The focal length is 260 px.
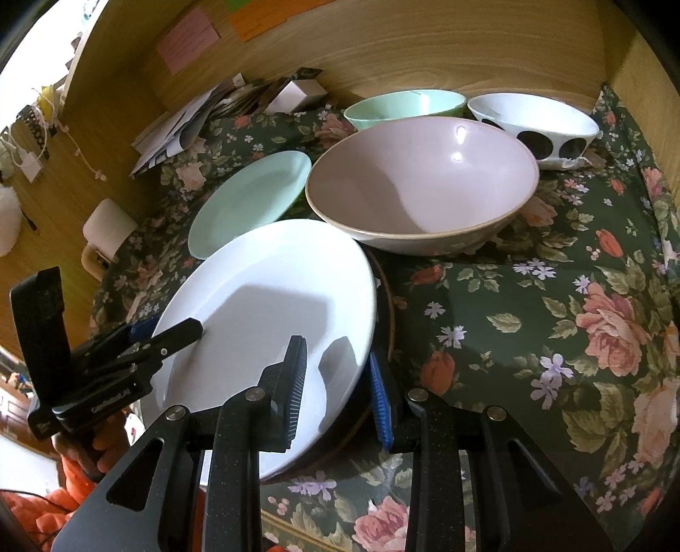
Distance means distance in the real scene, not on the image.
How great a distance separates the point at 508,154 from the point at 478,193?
41mm

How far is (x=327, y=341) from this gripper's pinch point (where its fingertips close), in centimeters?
1.3

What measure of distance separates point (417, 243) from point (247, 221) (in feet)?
0.771

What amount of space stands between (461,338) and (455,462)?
0.294ft

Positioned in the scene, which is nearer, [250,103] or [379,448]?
[379,448]

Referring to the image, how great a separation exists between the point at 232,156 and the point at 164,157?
10.7 centimetres

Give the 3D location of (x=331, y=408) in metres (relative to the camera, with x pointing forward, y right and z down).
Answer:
(0.100, -0.001, 0.053)

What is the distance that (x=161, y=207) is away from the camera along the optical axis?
0.405 m

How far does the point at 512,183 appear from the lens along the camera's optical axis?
0.134 meters

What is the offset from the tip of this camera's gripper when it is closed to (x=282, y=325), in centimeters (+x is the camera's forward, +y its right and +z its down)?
(3.9, -3.4, -0.8)

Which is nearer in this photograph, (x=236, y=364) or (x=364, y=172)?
(x=236, y=364)

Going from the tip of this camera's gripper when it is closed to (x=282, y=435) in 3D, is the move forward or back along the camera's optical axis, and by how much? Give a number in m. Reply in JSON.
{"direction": "back", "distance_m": 0.063}

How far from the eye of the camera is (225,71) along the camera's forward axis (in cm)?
32.0

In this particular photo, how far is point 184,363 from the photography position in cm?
17.9

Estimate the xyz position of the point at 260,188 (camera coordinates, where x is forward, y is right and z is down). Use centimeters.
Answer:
(33.1, -9.8, -12.6)

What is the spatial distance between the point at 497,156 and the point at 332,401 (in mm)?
195

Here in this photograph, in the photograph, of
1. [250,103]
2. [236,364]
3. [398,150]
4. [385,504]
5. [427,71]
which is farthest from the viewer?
[250,103]

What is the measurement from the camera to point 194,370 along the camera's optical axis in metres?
0.172

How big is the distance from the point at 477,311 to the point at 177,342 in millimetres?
203

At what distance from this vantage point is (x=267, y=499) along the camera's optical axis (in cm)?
11.7

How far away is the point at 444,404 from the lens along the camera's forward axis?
71mm

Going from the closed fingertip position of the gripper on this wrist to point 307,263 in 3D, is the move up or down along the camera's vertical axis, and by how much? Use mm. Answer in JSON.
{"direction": "up", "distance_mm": 49}

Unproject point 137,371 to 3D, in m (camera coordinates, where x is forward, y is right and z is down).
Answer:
(0.124, -0.123, 0.057)

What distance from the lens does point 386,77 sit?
28.2 cm

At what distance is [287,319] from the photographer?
169 mm

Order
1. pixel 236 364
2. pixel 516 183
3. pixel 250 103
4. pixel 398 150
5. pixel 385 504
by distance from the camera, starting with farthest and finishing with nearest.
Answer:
pixel 250 103 → pixel 398 150 → pixel 236 364 → pixel 516 183 → pixel 385 504

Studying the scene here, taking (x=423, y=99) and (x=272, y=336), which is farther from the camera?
(x=423, y=99)
